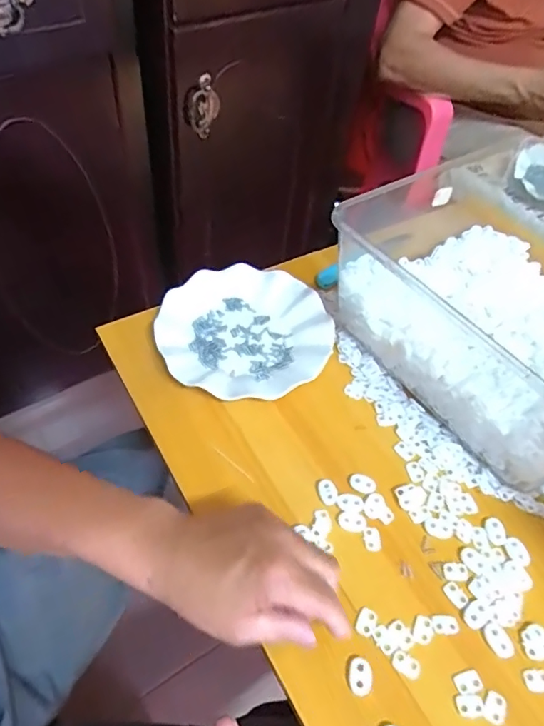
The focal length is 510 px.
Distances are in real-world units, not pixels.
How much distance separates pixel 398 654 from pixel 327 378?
0.831ft

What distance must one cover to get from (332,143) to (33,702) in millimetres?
897

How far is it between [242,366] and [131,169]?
466mm

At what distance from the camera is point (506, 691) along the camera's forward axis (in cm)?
37.0

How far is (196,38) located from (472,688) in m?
0.775

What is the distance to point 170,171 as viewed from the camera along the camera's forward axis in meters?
0.845

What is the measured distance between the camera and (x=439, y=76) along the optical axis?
97.8 centimetres

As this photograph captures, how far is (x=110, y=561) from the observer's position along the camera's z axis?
1.089 feet

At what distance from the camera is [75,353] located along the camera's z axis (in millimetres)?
1004

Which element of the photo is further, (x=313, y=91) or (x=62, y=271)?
(x=62, y=271)

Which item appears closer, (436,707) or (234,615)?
(234,615)

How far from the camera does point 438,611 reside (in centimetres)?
39.8

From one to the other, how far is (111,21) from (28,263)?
420 mm

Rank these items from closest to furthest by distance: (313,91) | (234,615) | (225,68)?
(234,615) → (225,68) → (313,91)

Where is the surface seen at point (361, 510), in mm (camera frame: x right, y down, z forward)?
(75, 126, 441)

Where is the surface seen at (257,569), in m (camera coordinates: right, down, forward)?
(-0.009, 0.127, 0.312)

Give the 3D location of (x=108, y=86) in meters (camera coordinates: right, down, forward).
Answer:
(-0.221, -0.372, 0.672)

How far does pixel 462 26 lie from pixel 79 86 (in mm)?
713

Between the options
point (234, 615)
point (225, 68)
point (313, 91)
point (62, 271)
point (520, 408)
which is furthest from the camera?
point (62, 271)

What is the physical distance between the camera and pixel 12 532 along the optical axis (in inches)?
13.26

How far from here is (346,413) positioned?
1.677ft

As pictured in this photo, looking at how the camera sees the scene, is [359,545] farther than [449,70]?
No

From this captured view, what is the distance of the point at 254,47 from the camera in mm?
721
